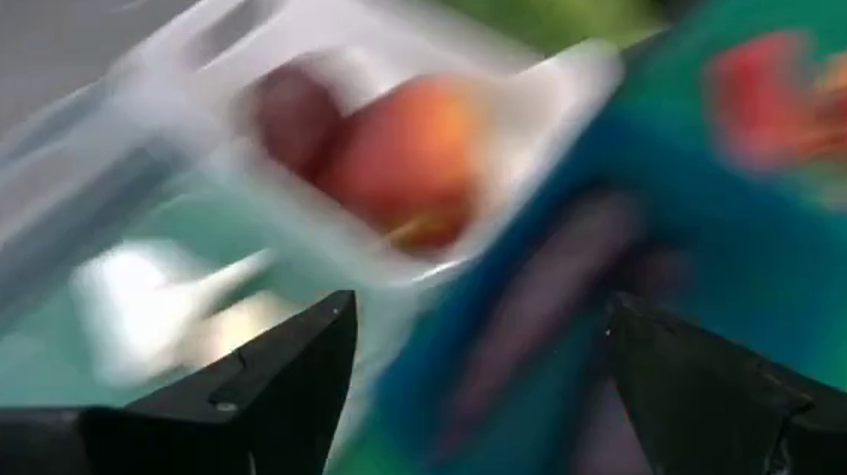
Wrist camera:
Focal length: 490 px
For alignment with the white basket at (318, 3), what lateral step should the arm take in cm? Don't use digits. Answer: Eight centimetres left.
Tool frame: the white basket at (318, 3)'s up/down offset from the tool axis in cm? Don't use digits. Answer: Eight centimetres up.
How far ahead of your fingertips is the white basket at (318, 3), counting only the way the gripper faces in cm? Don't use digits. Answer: Twenty-two centimetres.
